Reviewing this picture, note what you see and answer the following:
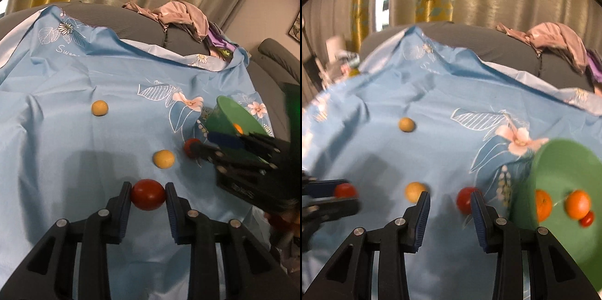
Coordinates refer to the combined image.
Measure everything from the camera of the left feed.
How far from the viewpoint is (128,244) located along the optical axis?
0.390 feet

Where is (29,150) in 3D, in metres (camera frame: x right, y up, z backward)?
(-0.138, -0.001, -0.119)

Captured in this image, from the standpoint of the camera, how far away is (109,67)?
316 millimetres

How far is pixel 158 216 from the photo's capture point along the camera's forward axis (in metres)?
0.15

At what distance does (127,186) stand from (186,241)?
0.06 meters

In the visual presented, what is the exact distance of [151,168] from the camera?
0.19m

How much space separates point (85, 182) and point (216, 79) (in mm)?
692

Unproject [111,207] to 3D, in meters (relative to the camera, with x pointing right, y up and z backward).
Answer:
(-0.025, -0.037, -0.084)

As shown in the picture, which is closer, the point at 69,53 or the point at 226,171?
the point at 226,171

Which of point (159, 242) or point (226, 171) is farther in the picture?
point (159, 242)

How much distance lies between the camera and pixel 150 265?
0.359 ft

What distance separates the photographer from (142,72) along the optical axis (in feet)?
1.17

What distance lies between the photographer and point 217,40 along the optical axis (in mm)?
481

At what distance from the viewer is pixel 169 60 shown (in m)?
0.49

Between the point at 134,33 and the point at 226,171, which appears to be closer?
the point at 226,171

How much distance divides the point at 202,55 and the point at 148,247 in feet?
2.22

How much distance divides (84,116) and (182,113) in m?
0.17
